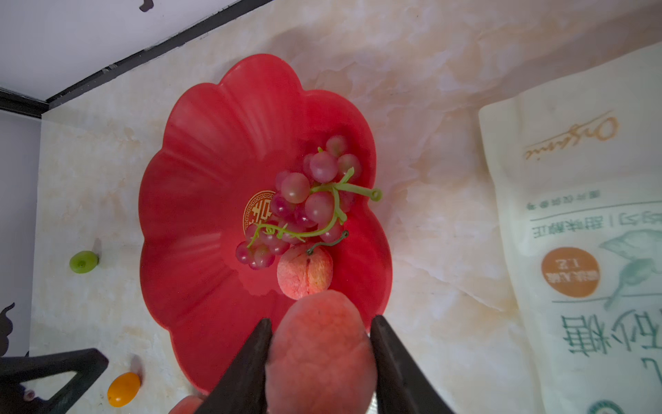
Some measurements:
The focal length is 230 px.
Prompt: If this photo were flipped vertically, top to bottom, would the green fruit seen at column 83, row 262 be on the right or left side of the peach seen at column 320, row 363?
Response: Left

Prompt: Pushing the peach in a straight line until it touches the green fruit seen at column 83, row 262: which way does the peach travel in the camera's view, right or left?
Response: Left

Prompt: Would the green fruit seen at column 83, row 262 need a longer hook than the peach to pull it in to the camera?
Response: Yes

